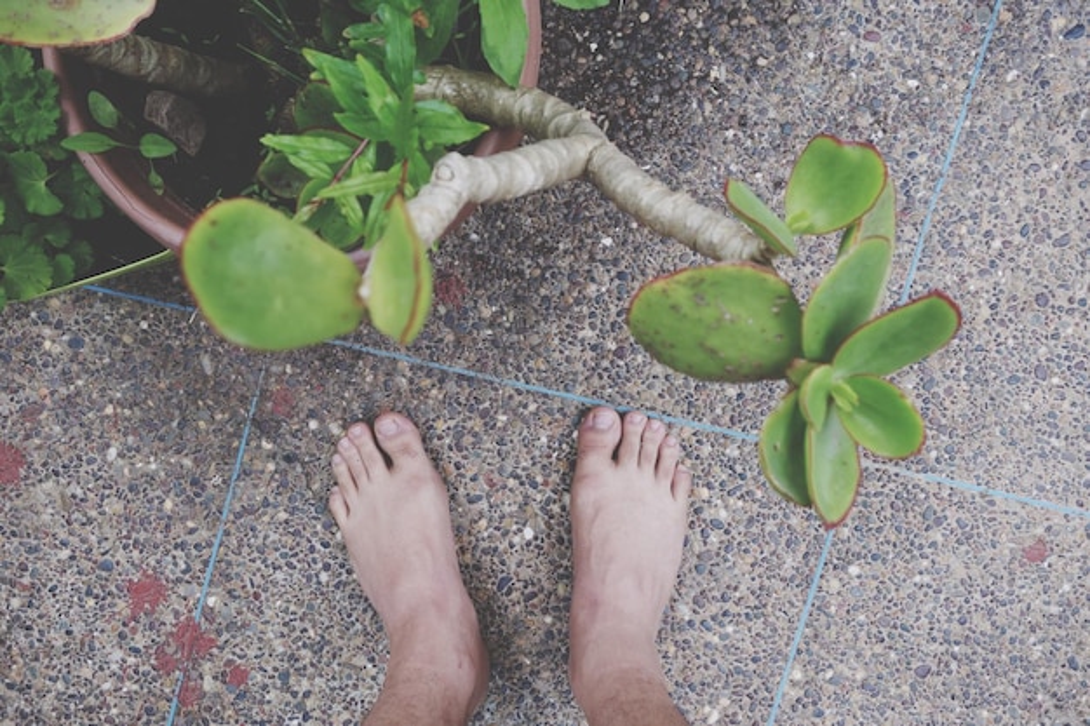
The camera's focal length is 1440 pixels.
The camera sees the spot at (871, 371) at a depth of 86.8 centimeters.
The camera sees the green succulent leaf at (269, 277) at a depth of 71.7 centimeters.
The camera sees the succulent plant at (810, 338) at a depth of 84.8 centimeters.
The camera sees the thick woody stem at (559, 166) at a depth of 97.6 centimeters.
